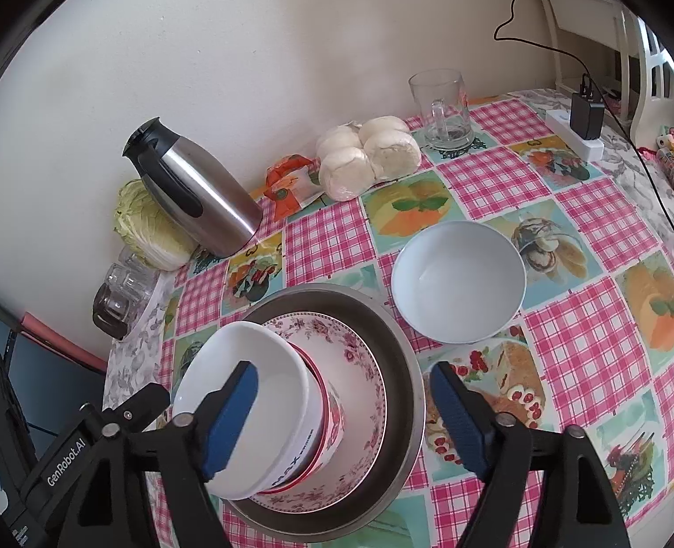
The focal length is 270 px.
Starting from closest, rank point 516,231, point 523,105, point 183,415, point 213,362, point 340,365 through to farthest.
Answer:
1. point 183,415
2. point 213,362
3. point 340,365
4. point 516,231
5. point 523,105

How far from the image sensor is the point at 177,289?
49.7 cm

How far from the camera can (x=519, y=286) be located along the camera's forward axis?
17.7cm

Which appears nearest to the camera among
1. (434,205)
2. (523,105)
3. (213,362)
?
(213,362)

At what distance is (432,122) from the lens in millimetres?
337

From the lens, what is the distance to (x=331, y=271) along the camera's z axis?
33.7cm

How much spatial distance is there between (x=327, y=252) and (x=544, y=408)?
306mm

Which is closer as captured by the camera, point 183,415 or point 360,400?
point 183,415

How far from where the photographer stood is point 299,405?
0.127 metres

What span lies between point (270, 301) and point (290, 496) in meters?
0.192

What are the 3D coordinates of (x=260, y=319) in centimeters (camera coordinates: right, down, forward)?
(-7.9, 4.6, 27.1)

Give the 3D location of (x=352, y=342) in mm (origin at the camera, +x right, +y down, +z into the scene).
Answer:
(12, 57, 219)

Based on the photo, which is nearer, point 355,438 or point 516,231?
point 355,438

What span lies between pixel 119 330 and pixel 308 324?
0.563 m

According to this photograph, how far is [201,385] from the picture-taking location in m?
0.167

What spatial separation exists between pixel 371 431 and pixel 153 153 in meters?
0.399

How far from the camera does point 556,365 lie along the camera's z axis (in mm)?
171

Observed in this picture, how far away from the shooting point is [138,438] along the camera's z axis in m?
0.059

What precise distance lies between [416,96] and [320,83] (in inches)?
8.25

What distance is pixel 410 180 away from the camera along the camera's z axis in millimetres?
363

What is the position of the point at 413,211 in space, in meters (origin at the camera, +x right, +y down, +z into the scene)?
(0.096, -0.080, 0.328)

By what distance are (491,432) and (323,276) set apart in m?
0.288
